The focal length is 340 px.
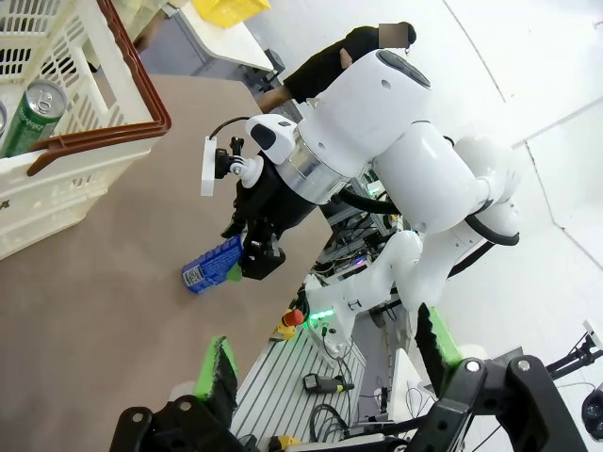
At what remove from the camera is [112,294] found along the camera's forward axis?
387 millimetres

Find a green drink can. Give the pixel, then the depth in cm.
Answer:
[30, 117], 23.6 cm

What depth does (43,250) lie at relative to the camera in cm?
32.2

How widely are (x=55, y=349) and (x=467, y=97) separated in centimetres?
413.8

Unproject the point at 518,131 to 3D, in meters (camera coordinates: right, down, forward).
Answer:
(2.520, -1.177, 3.319)

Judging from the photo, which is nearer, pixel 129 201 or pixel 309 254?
pixel 129 201

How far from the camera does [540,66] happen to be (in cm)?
292.5

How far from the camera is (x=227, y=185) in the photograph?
2.375 ft

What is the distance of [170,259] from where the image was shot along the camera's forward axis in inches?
19.76

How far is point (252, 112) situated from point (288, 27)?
11.185 ft

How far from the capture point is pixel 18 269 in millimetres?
283

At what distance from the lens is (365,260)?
2.75 m

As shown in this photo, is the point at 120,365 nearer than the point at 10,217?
No

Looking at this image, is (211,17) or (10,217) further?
(211,17)

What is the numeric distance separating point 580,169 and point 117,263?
4664 millimetres

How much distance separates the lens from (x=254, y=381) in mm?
737

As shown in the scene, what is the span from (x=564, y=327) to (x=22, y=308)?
3.52 m

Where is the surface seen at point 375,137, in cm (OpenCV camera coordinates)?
(7.3, -9.4, 32.8)
